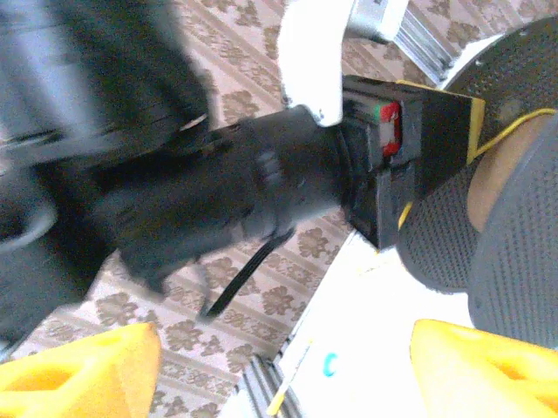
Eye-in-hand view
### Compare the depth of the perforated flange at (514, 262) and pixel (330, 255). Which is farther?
I think pixel (330, 255).

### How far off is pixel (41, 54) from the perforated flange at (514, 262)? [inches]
Straight line: 8.1 inches.

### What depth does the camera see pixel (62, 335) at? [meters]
That's 0.582 meters.

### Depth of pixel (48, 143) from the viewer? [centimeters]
I'd estimate 11.6 centimeters.

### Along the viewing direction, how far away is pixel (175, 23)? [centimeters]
About 11.4 centimeters from the camera.

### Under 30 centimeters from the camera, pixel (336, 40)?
Yes

